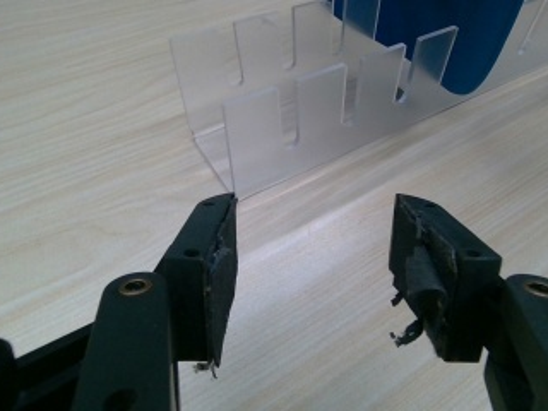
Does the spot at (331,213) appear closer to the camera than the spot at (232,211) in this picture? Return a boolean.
false
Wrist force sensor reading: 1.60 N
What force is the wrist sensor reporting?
The wrist sensor is reporting 1.60 N.
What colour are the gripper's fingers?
The gripper's fingers are black.
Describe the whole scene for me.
Two black gripper fingers reach in from the bottom of the view, open above a pale surface with a wood-grain pattern. Beyond them stands a clear or frosted plastic rack with slots cut into its upright sides. Something dark blue and rounded sits in or behind the rack at the top.
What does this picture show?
It shows an open robot gripper over a light wood-grain surface, facing a slotted see-through plastic rack with a blue object at it.
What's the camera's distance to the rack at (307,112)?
The photo places the rack at (307,112) at a depth of 187 mm.
